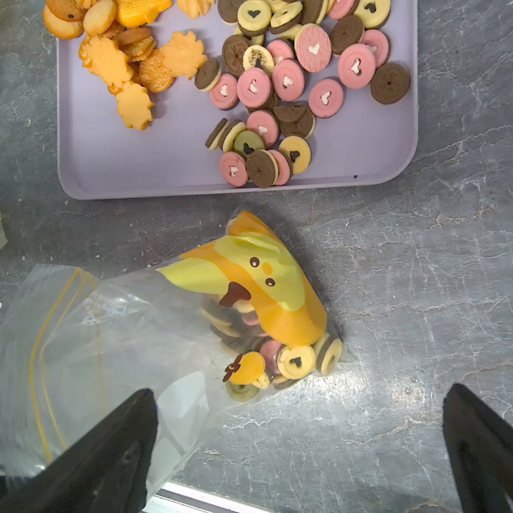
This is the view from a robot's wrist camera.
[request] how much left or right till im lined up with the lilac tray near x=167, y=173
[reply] Should be 139mm to the left.
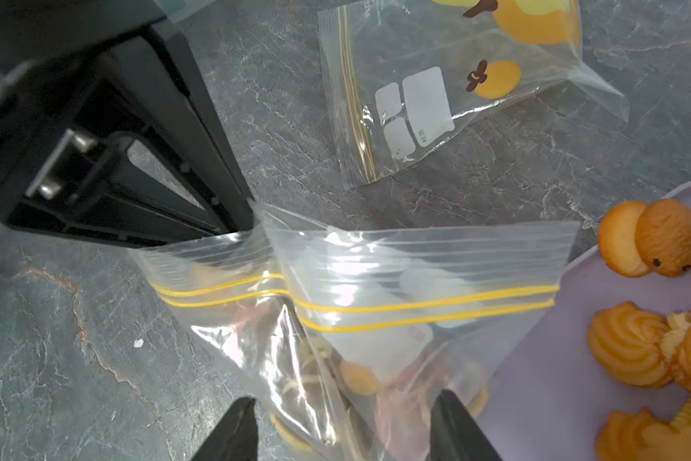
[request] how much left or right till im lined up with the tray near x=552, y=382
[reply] Should be 120mm to the right.
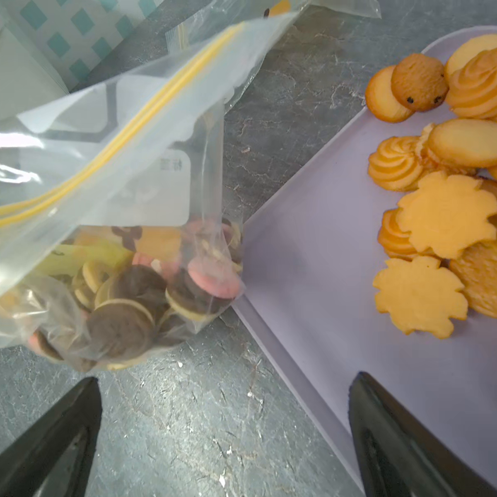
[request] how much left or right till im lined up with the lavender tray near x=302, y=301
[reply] Should be 56mm to the right.
